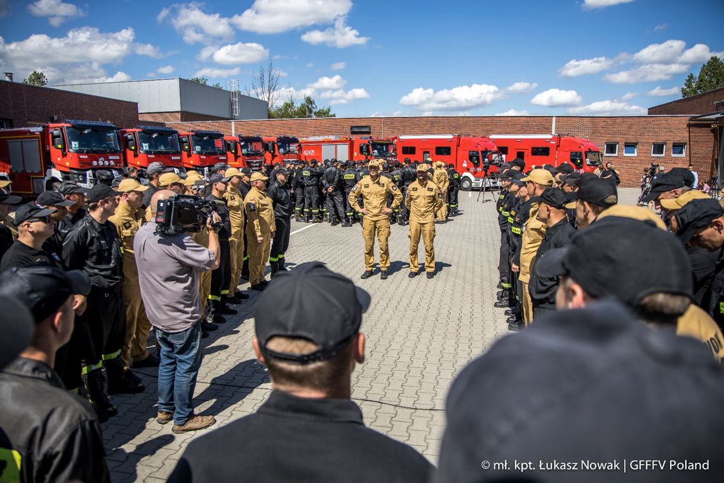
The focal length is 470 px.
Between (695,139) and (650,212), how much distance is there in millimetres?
35308

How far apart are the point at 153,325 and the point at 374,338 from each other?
3115 mm

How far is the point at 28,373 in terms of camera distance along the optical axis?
1720 millimetres

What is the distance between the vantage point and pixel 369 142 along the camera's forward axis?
2519 cm

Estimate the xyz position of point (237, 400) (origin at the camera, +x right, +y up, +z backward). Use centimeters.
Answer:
(-126, -162, -473)

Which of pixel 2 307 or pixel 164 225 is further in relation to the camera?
pixel 164 225

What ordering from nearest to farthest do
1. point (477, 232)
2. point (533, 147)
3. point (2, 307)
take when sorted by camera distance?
point (2, 307)
point (477, 232)
point (533, 147)

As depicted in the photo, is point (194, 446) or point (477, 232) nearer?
point (194, 446)

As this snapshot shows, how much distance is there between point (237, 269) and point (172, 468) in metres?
4.49

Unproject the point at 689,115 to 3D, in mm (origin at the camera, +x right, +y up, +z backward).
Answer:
(21770, 8383, -30938)

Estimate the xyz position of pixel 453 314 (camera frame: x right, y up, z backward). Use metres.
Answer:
(1.44, -1.16, -7.35)

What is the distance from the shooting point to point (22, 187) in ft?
56.0

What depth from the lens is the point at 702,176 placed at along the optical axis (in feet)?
100

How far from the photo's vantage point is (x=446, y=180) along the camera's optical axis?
48.3ft

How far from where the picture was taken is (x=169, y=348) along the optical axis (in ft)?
13.3

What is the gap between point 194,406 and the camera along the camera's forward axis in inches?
182

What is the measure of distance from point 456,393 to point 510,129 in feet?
120

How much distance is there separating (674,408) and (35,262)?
449 cm

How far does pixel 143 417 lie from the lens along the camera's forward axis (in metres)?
4.39

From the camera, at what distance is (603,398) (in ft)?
2.09

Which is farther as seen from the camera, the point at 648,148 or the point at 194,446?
the point at 648,148

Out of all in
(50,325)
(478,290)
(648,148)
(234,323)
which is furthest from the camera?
(648,148)

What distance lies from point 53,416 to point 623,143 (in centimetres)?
3677
